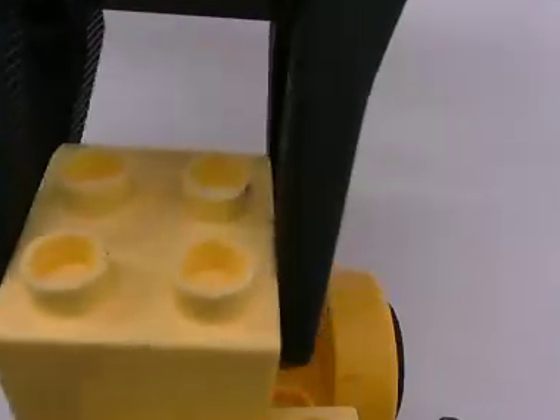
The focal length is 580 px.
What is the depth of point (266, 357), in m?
0.063
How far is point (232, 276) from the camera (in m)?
0.068
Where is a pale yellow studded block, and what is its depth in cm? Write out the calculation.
Pixel: (134, 311)
Endpoints: (4, 283), (276, 294)
Apparent span = √((276 - 4)² + (294 - 283)²) = 272 px
Actual span ≈ 3.1 cm
Depth = focal length × actual span / apparent span = 580 × 3.1 / 272 = 6.6 cm
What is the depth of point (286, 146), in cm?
6.7
